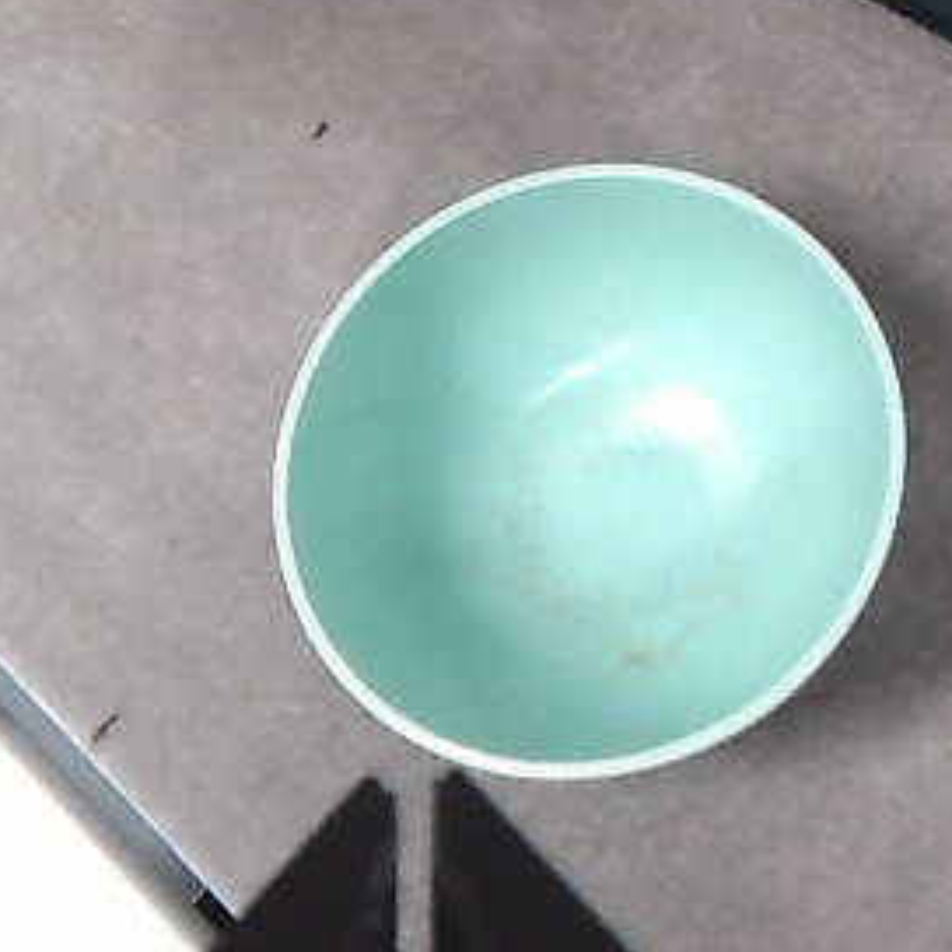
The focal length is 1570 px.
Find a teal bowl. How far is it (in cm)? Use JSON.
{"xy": [593, 446], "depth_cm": 34.4}
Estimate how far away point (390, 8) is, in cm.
40.8
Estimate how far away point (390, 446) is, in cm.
33.1
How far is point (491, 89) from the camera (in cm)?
39.0
